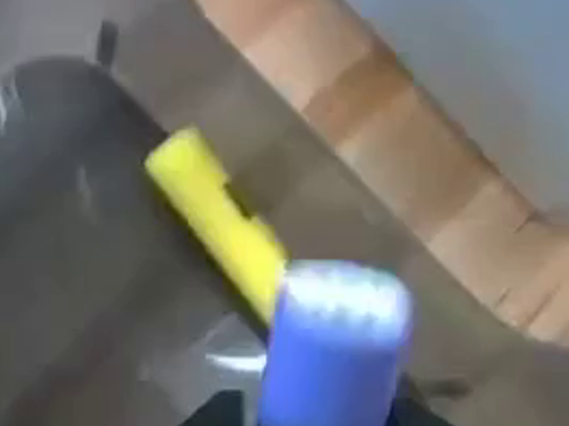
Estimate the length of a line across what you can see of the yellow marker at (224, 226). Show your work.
Actual size ≈ 1.5 cm
Edge pixels: (201, 244), (244, 212)
Apparent size = sqrt((244 - 201)^2 + (244 - 212)^2) = 54 px
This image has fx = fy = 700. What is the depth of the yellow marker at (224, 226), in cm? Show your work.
Depth = focal length * actual size / apparent size = 700 * 1.5 / 54 = 19.4 cm
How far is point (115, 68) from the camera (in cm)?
21.0
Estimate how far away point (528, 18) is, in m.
0.183
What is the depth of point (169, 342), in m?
0.205
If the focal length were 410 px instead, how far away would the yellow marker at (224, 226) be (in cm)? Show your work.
Depth = focal length * actual size / apparent size = 410 * 1.5 / 54 = 11.4 cm
